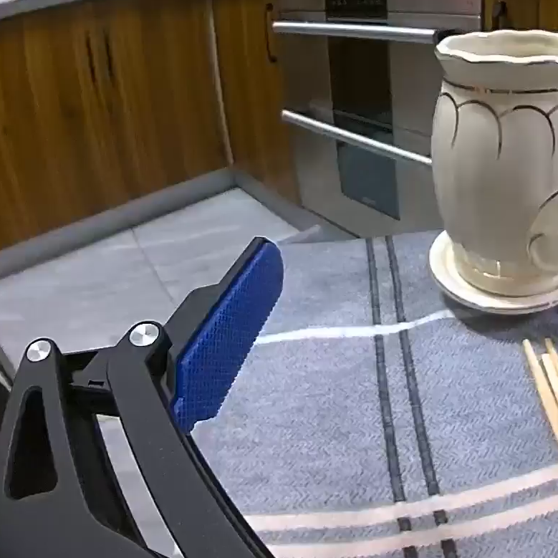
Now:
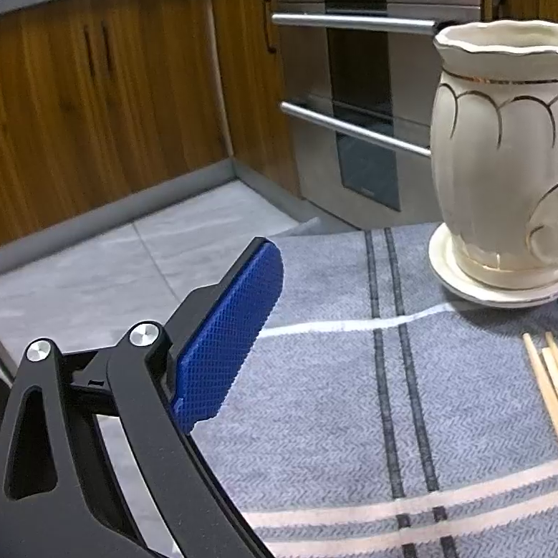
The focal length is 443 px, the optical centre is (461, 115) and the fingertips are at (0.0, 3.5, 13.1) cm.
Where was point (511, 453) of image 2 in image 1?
[511, 458]
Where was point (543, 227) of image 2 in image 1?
[542, 235]
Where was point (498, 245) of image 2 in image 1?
[499, 253]
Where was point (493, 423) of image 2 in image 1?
[494, 429]
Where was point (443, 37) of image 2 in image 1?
[443, 47]
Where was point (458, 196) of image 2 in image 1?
[459, 204]
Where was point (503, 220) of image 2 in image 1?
[504, 228]
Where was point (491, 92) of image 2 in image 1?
[492, 102]
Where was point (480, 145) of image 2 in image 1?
[480, 154]
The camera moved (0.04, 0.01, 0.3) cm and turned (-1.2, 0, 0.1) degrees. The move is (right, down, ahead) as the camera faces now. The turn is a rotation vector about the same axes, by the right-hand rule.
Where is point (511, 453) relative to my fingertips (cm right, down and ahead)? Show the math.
Same point in image 1: (511, 458)
Lens distortion: too large to triangulate
Estimated depth ≈ 14.7 cm
Right of the camera ≈ 2.1 cm
Down from the camera ≈ 14.4 cm
Offset = (right, down, depth) - fingertips = (2.1, 14.4, 14.7) - (0.0, 3.5, 13.1) = (2.1, 10.9, 1.6) cm
If I closed now, would that point be between the fingertips? no
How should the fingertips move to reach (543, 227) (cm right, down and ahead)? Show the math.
Same point in image 1: (542, 235)
Lens distortion: small
With the camera's turn undone = (542, 235) rotated by (1.2, 0, -0.1) degrees = (542, 225)
Disparity in y = 225 - 227 = -2 px, too small to triangulate
Estimated depth ≈ 20.5 cm
Right of the camera ≈ 3.9 cm
Down from the camera ≈ 5.4 cm
Offset = (right, down, depth) - fingertips = (3.9, 5.4, 20.5) - (0.0, 3.5, 13.1) = (3.9, 1.9, 7.4) cm
If I closed now, would that point be between the fingertips? no
